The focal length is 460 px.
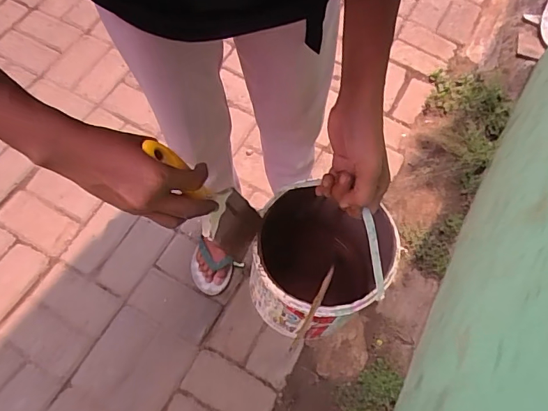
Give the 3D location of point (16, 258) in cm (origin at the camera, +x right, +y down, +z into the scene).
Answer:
(-65.9, 13.6, 117.6)

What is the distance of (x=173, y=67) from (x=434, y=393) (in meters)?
0.69

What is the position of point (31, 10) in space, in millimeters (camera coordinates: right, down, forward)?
(-834, -671, 1577)

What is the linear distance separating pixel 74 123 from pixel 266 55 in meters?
0.42

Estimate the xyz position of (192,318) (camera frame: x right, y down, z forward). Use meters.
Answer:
(-0.196, 0.272, 1.111)

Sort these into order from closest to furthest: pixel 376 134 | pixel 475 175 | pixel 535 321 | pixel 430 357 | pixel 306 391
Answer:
pixel 376 134, pixel 535 321, pixel 430 357, pixel 306 391, pixel 475 175

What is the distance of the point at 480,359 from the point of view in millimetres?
679

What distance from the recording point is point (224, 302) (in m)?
1.13

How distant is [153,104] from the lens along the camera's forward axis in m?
0.74

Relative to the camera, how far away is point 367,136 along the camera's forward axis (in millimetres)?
414

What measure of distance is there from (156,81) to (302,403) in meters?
0.77

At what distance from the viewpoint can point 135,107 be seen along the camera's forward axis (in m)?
1.44

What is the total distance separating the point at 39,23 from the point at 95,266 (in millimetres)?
932

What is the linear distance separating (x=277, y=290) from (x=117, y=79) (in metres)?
1.18

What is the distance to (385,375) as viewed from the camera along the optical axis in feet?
3.44

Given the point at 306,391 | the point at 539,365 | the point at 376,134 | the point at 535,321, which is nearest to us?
the point at 376,134

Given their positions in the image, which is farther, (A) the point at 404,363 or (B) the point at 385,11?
(A) the point at 404,363

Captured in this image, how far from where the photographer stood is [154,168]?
391 mm

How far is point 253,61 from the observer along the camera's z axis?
0.75 metres

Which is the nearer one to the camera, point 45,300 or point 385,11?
point 385,11

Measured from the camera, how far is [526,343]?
581mm

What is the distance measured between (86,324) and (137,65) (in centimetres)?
68.9

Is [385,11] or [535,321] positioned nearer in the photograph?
[385,11]
